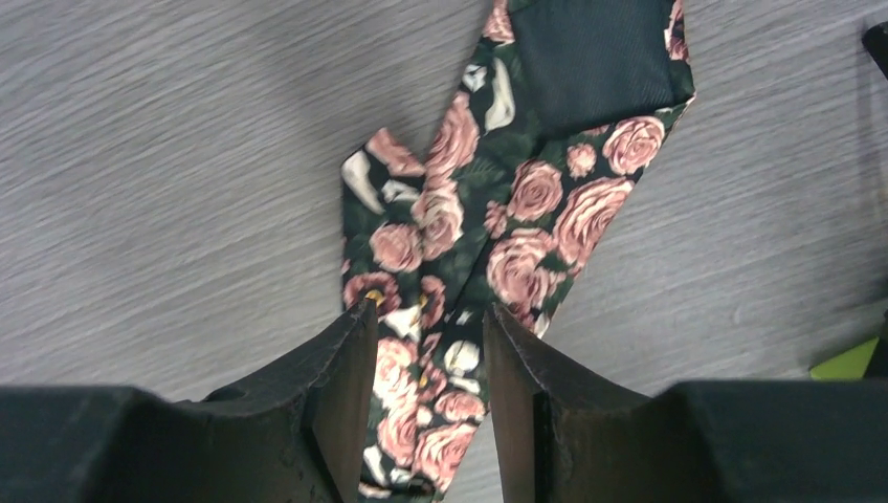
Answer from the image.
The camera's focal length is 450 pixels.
Question: gripper to the fabric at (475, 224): go left or go right?
Answer: right

Question: Robot self-check: advance 0.02 m in gripper direction; still short of the fabric? Write 1 for yes and 0 for no.
Answer: 1

